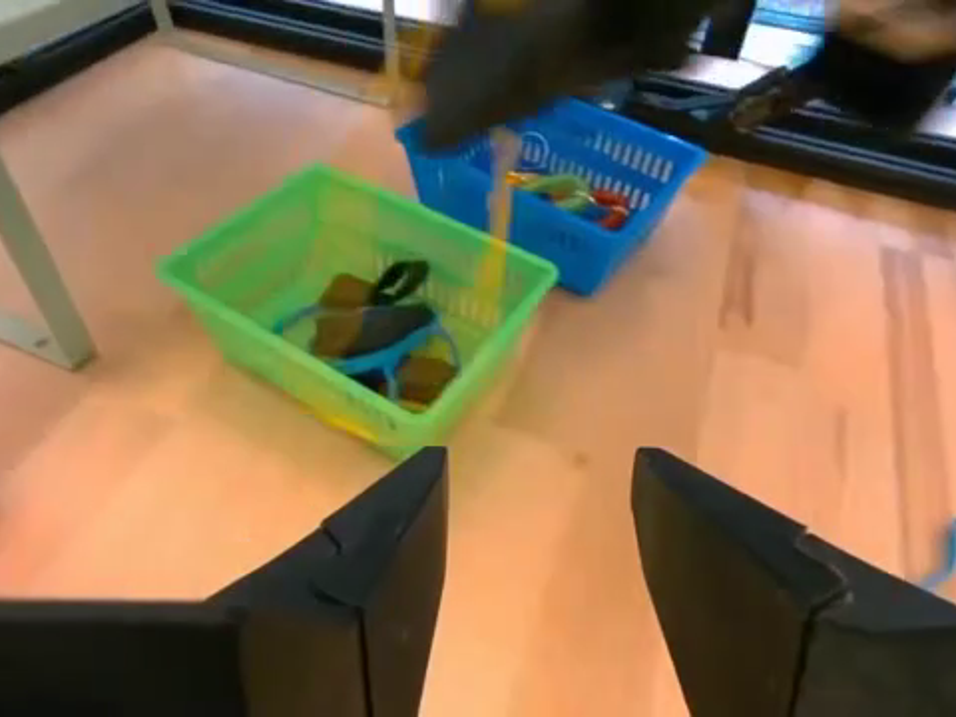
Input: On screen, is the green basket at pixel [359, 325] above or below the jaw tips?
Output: Above
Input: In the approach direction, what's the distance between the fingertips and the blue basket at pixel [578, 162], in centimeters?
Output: 35.1 cm
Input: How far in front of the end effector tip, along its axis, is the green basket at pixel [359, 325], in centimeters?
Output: 20.6 cm
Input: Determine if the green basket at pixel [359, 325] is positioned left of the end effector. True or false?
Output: True
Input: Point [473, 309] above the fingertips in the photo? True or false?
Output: True
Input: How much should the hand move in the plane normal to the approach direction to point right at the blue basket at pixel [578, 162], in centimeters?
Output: Right: 5.4 cm; up: 3.6 cm
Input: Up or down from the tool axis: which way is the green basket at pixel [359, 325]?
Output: Down
